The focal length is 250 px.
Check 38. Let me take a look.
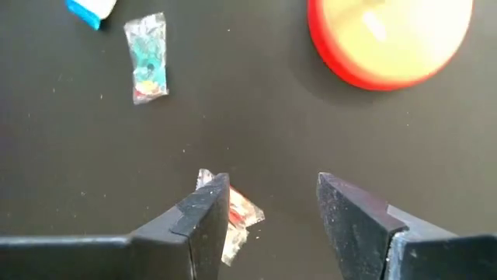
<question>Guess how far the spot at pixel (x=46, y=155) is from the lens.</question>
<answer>22.6 cm.</answer>
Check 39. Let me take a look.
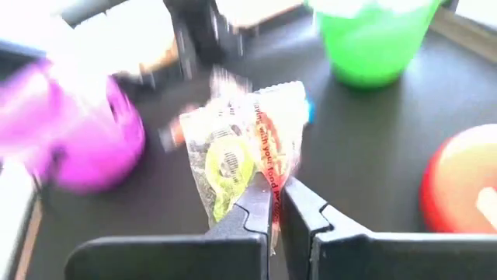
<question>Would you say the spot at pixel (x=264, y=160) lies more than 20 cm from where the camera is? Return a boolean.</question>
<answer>False</answer>
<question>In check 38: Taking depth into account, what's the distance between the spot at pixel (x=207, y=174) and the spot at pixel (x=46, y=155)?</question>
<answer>14.7 cm.</answer>
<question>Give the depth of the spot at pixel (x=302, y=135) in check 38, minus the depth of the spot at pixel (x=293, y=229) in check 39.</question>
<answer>17.2 cm.</answer>
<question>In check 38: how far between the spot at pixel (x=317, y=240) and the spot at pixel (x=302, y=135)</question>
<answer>10.8 cm.</answer>
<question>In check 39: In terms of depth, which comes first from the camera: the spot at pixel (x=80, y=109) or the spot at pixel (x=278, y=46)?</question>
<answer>The spot at pixel (x=80, y=109).</answer>
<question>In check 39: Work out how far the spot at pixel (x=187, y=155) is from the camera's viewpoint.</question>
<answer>37.6 cm.</answer>
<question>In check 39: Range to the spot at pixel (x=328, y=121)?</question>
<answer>34.4 cm.</answer>
